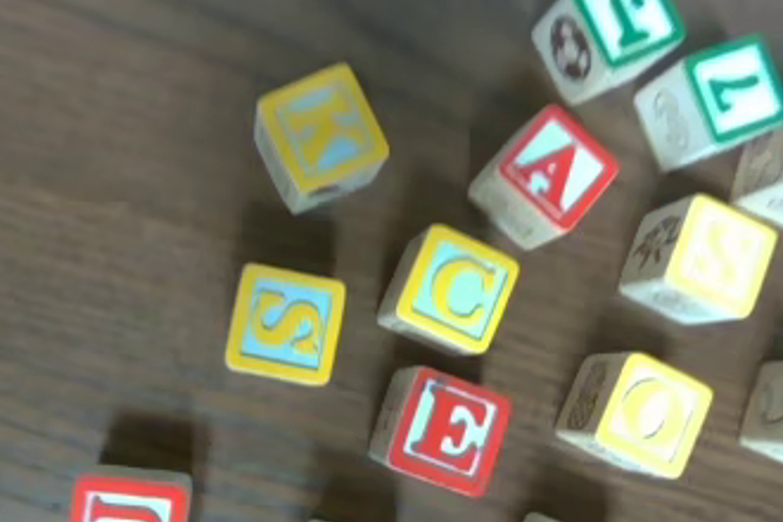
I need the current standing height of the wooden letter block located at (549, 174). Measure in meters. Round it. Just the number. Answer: 0.03
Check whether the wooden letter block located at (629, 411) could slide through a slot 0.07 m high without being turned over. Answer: yes
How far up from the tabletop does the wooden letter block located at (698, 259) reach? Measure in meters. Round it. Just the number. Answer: 0.03
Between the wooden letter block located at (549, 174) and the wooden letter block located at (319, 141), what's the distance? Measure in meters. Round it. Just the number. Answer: 0.07
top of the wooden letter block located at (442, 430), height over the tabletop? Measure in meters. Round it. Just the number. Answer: 0.03
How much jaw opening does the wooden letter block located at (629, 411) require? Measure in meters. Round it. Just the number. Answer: 0.04
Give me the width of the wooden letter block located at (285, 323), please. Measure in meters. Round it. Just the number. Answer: 0.03
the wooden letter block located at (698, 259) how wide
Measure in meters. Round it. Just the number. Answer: 0.04
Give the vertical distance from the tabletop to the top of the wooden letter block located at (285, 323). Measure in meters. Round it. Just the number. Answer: 0.03
